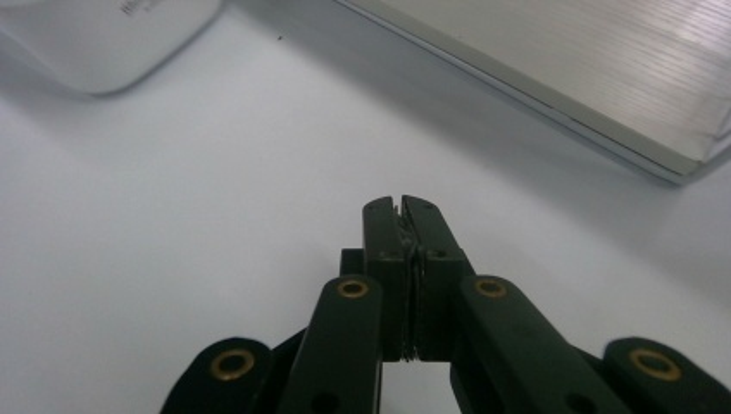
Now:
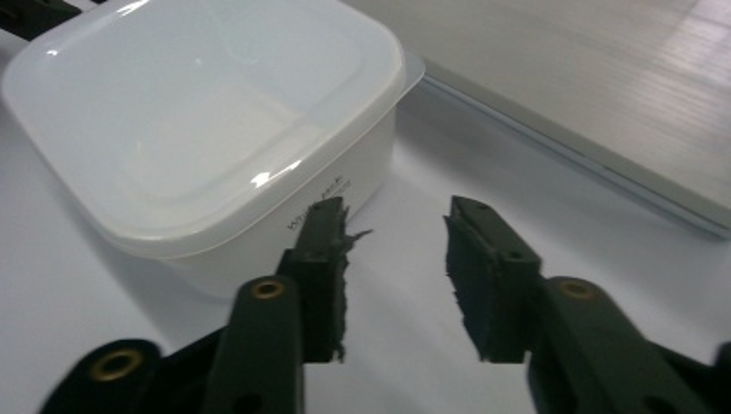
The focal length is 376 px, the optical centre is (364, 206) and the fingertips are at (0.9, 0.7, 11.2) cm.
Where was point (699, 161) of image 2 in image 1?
[659, 112]
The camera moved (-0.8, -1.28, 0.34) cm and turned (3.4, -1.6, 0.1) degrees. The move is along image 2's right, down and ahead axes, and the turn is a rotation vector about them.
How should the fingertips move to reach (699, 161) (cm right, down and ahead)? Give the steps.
Match in image 1: (659, 112)
Lens distortion: small
With the camera's turn undone = (659, 112) rotated by (-3.4, 1.6, -0.1) degrees = (672, 133)
Disparity in y = 133 - 161 = -28 px
Pixels from centre = 133 - 206 = -73 px
Depth = (focal length * move down - pixels from centre * move ahead) / disparity = (376 * (-1.28) - (-73) * 0.34) / (-28) = (-481.28 - (-24.82)) / (-28) = -456.46 / (-28) = 16.3 cm
Right of the camera = (x - centre x) * depth / focal length = (699 - 364) * 16.3 / 376 = 14.5 cm
Down from the camera = (y - centre y) * depth / focal length = (161 - 206) * 16.3 / 376 = -2.0 cm
From the fingertips = (right, down, depth) - fingertips = (14.5, -2.0, 16.3) - (0.9, 0.7, 11.2) = (13.6, -2.7, 5.1) cm
Would the fingertips close on that exact spot? no
